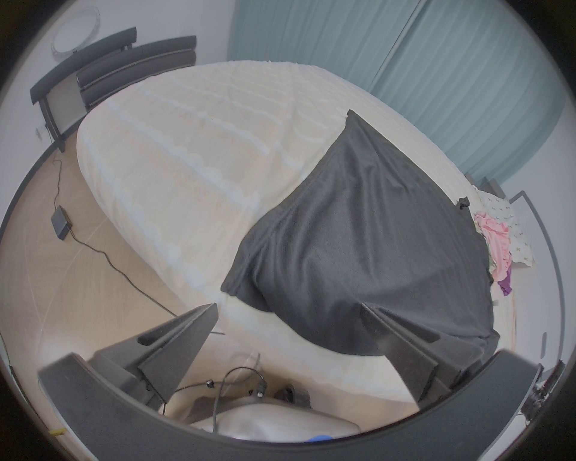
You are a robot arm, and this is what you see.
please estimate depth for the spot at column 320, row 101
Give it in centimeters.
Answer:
Looks like 31.7 centimeters.
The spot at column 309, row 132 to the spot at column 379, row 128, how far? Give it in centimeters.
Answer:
About 30.7 centimeters, straight-line.
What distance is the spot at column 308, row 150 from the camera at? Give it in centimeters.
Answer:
Looks like 19.4 centimeters.
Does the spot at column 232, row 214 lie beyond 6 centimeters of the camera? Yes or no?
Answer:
Yes.
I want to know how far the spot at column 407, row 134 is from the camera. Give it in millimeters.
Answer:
Roughly 494 millimeters.
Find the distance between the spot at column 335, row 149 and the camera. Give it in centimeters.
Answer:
The camera is 20.9 centimeters from the spot at column 335, row 149.
